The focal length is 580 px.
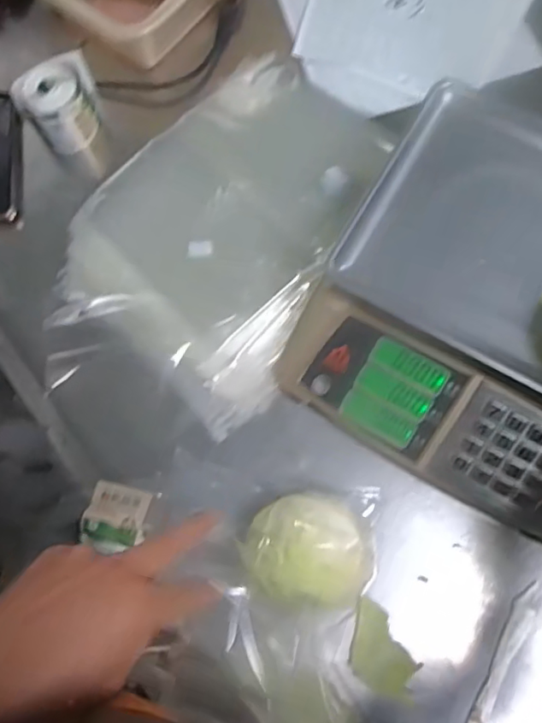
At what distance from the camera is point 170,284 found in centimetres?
64.8

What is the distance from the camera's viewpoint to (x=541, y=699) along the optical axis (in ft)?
1.709

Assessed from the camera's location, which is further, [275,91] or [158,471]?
[275,91]

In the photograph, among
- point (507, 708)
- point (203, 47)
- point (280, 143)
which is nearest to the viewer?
point (507, 708)

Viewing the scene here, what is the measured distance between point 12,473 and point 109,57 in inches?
40.87

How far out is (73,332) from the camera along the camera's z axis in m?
0.631

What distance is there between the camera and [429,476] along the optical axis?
0.559m

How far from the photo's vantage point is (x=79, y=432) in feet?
1.934

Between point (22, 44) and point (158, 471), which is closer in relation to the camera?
point (158, 471)

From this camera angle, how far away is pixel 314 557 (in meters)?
0.472

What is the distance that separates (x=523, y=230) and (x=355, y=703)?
0.450m

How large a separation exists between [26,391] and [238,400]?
215 millimetres

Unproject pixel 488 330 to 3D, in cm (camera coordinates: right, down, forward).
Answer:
(19.6, -2.8, 51.9)

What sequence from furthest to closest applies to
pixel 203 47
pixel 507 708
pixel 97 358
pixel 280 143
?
pixel 203 47 > pixel 280 143 > pixel 97 358 > pixel 507 708

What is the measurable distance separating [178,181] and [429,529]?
1.534ft

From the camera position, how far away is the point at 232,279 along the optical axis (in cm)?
64.6

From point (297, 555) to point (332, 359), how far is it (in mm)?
190

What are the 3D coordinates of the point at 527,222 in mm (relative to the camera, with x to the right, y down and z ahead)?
(225, -122, 506)

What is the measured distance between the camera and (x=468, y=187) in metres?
0.520

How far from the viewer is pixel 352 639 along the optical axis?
537 millimetres

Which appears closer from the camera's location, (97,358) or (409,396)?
(409,396)

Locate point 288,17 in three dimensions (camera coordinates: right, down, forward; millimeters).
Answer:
(22, -441, 740)

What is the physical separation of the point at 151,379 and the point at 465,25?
0.594 metres
